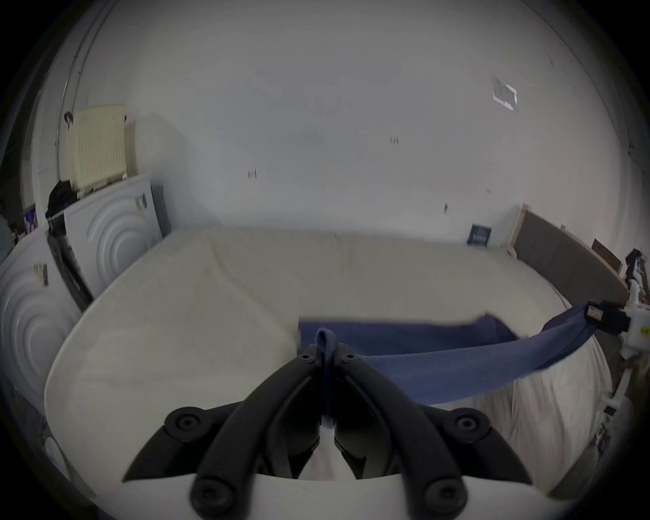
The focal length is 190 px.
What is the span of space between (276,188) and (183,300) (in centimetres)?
64.8

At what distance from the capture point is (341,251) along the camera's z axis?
2.327 ft

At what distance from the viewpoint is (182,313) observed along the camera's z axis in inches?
14.95

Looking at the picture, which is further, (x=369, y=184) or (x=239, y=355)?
(x=369, y=184)

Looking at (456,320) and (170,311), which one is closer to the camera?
(170,311)

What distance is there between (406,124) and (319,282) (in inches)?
30.93

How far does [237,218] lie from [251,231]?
21.3cm

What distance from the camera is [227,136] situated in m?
0.728

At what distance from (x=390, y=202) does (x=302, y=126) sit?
1.782 feet

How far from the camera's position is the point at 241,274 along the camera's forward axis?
0.538m

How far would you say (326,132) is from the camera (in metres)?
0.724

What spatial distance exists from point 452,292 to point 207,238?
0.955 meters

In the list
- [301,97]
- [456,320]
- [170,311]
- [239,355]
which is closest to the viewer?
[239,355]

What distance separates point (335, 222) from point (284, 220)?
25.5 cm

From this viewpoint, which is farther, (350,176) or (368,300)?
(350,176)

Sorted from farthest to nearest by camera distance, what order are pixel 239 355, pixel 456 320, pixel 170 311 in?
1. pixel 456 320
2. pixel 170 311
3. pixel 239 355

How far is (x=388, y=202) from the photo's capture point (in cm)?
87.3

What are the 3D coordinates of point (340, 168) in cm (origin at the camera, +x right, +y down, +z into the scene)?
(6.6, -41.5, 80.6)

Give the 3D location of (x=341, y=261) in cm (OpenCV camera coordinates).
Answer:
(5.4, 0.3, 64.7)

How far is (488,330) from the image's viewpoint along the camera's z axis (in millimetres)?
375

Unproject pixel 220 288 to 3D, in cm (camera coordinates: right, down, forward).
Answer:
(-28.5, 7.5, 47.5)

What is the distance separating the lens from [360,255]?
0.693 m

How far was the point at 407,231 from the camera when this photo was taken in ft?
3.089
